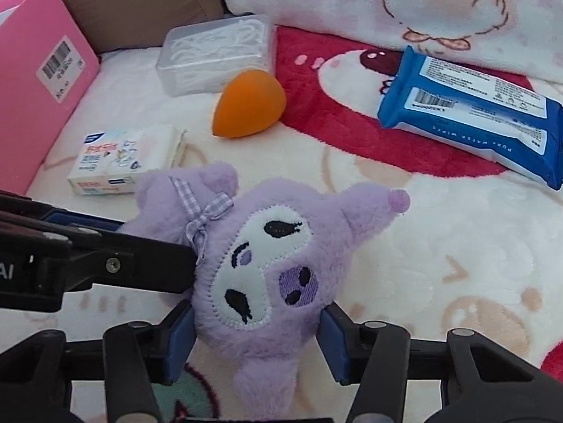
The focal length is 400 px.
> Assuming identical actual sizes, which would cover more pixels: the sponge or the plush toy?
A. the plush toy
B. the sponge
A.
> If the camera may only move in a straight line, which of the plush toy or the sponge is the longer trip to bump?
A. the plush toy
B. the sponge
B.
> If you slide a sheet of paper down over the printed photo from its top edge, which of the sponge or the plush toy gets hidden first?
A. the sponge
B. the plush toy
A.
